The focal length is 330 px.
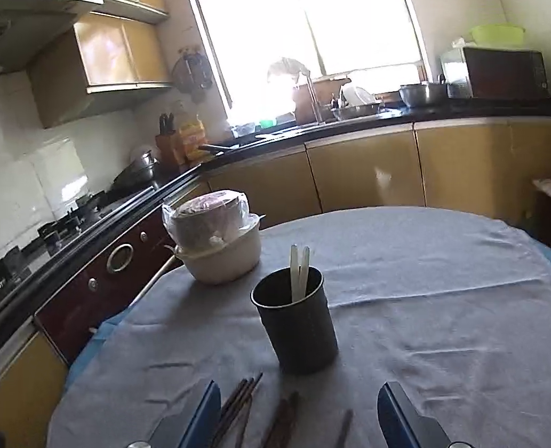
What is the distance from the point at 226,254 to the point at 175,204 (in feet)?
1.860

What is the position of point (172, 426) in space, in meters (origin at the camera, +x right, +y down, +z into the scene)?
(-0.032, 0.057, 0.080)

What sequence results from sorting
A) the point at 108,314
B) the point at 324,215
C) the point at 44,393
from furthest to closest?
the point at 324,215 → the point at 108,314 → the point at 44,393

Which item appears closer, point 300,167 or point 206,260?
point 206,260

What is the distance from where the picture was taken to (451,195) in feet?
3.923

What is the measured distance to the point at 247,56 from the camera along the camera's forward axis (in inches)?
68.05

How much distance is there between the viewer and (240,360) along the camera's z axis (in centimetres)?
40.2

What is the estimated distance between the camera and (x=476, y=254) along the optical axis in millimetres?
466

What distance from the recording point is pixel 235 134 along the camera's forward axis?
1.841m

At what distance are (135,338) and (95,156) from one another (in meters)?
1.286

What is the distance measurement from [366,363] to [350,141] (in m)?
1.012

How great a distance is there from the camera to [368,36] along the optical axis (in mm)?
1575

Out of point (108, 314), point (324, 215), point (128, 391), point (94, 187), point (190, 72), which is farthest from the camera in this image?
point (190, 72)

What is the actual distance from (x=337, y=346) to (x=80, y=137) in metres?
1.582

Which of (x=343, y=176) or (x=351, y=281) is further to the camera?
(x=343, y=176)

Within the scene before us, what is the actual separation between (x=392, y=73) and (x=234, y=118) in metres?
0.923

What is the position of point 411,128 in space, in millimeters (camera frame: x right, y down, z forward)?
(501, -386, 1144)

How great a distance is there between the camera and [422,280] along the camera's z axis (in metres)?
0.448

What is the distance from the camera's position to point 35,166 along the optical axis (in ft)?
3.606

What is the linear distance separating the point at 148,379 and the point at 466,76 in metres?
1.563

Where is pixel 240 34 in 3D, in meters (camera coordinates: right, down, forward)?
(-0.214, -1.121, 1.680)

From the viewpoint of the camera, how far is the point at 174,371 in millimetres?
416

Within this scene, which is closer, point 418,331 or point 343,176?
point 418,331
